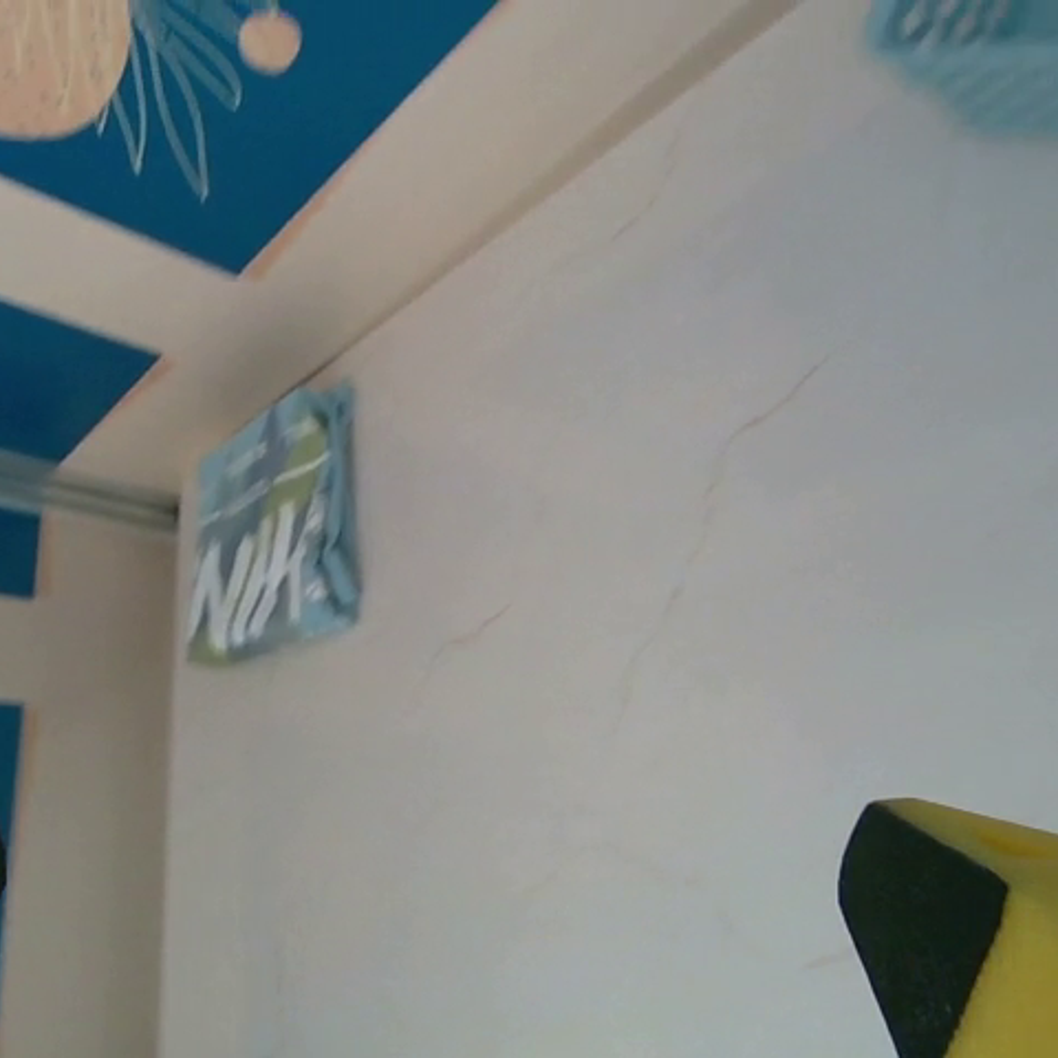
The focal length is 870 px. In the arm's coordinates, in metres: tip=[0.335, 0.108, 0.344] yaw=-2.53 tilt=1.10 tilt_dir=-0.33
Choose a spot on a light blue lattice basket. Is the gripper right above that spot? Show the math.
Light blue lattice basket: at (1021, 67)
Spot straight below the gripper: right of the picture
Offset right in the picture ≈ 0.035 m (measured parallel to the ground, though from here the point appears left of the landing spot)
Offset up in the picture ≈ 0.265 m
Picture right, in the arm's axes = (cos(yaw), sin(yaw)) = (cos(-2.53), sin(-2.53)) = (-0.819, -0.574)
Picture up, in the arm's axes = (-sin(yaw), cos(yaw)) = (0.574, -0.819)
Move = offset right × picture right + offset up × picture up = 0.035 × (-0.819, -0.574) + 0.265 × (0.574, -0.819) = (0.123, -0.237) m
New position = tip + move = (0.335, 0.108) + (0.123, -0.237) = (0.458, -0.129) m
Distance to move = √(0.123² + (-0.237)²) = 0.267 m
Lined up (within 0.02 m)? 0.267 ≥ 0.02, so no
